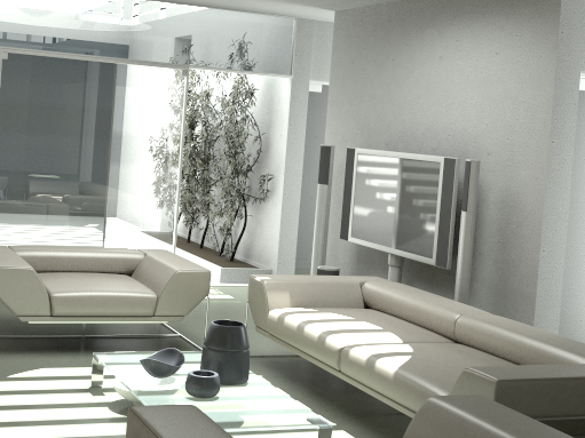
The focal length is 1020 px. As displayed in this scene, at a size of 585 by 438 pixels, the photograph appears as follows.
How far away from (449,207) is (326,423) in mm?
2636

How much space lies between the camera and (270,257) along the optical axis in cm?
1040

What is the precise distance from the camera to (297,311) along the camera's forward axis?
21.4ft

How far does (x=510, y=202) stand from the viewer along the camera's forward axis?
6890 millimetres

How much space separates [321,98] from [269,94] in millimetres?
550

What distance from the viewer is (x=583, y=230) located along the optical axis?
6950 millimetres

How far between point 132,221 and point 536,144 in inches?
167

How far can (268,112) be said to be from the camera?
10.6 meters

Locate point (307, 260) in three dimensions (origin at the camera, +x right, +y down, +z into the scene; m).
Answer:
(0.15, 0.42, 10.60)

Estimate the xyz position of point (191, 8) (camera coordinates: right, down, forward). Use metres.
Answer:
(-0.96, -2.01, 9.56)

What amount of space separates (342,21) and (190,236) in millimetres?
4132

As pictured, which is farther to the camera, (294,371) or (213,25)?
(213,25)

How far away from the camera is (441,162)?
7.23 meters

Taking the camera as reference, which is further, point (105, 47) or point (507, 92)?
point (105, 47)

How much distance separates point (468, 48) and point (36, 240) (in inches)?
168

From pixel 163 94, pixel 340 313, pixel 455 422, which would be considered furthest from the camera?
pixel 163 94

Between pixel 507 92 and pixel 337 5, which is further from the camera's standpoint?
pixel 337 5

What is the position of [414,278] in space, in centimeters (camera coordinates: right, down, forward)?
(94, 45, 793)

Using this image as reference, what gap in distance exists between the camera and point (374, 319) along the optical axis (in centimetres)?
645

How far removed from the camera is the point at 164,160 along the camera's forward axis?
377 inches

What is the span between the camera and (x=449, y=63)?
758cm

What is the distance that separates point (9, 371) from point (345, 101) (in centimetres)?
417

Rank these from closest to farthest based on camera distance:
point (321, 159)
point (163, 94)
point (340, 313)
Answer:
point (340, 313) → point (321, 159) → point (163, 94)
